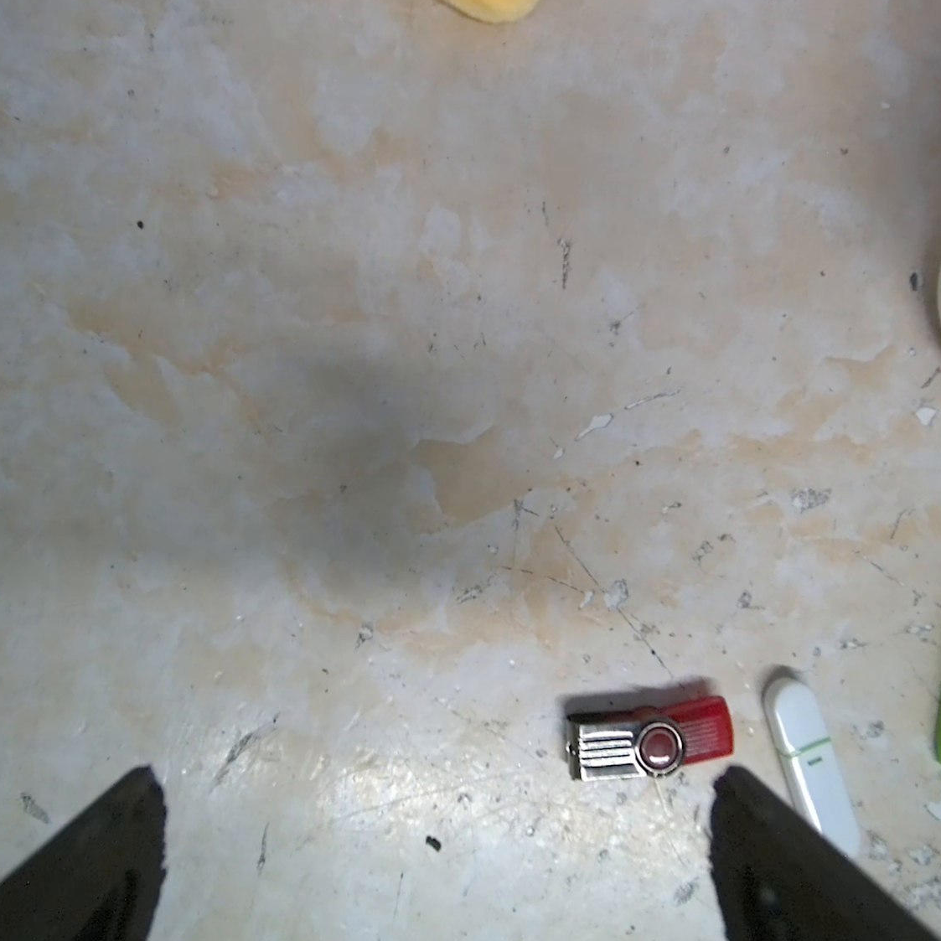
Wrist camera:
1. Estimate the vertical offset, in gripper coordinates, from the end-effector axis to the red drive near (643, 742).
Down by 6.6 centimetres
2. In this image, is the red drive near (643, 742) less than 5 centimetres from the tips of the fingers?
No
